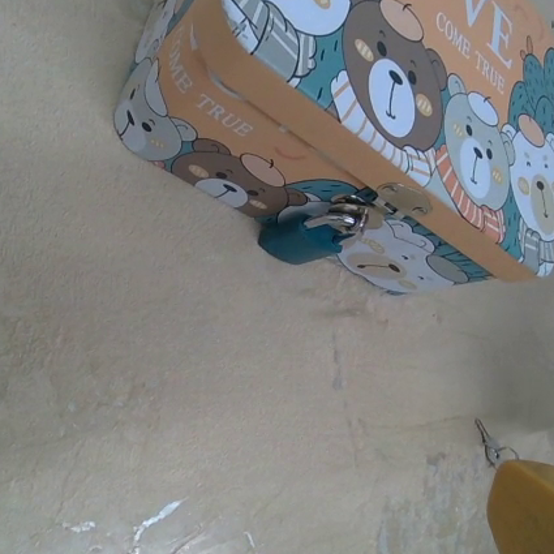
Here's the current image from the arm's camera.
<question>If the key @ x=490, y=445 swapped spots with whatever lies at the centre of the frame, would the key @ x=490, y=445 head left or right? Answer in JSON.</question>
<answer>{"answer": "left"}</answer>
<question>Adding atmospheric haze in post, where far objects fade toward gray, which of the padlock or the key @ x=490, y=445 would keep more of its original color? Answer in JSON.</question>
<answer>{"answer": "the padlock"}</answer>
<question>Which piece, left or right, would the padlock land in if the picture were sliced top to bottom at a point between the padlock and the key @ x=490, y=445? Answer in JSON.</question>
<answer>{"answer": "left"}</answer>
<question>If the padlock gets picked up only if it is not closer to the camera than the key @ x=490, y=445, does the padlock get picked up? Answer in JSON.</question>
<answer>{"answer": "no"}</answer>
